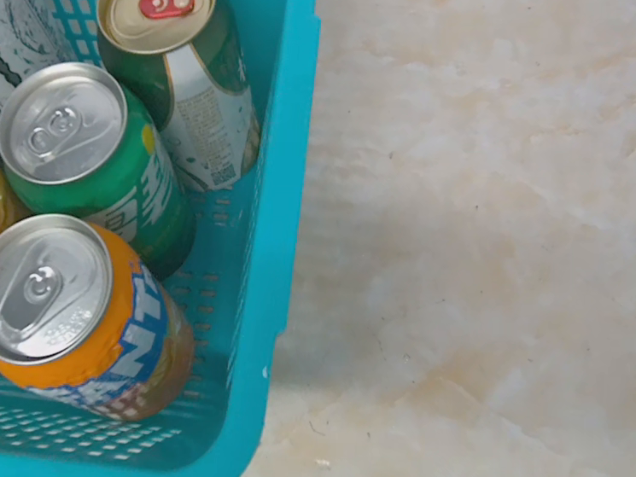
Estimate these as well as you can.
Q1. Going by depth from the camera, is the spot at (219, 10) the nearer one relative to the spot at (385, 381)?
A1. Yes

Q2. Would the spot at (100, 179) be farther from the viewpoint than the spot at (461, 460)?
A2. No

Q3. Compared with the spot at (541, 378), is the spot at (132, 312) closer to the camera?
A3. Yes

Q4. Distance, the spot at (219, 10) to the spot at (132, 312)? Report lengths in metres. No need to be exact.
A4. 0.13

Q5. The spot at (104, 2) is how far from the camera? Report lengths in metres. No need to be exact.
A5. 0.24

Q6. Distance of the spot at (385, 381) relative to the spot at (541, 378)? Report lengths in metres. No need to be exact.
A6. 0.08

